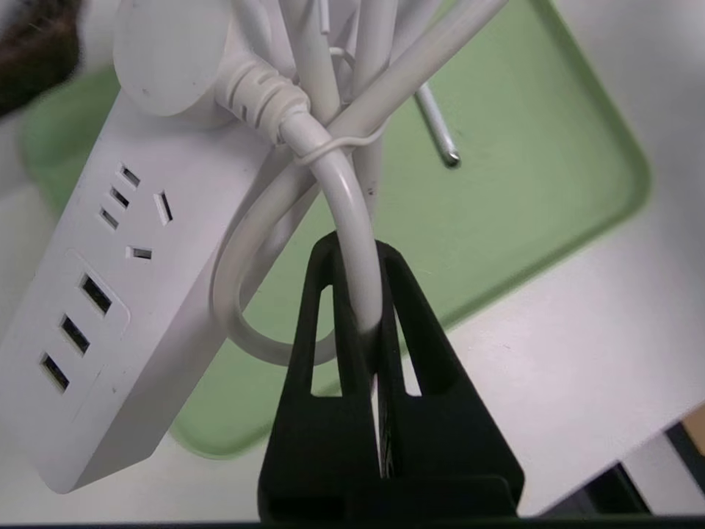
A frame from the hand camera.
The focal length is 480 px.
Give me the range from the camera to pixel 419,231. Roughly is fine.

34 cm.

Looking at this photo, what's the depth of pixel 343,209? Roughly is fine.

12 cm.

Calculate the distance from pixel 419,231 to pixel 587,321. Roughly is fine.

14 cm.

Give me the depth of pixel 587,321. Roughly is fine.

35 cm.

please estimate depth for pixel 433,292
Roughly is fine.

33 cm.

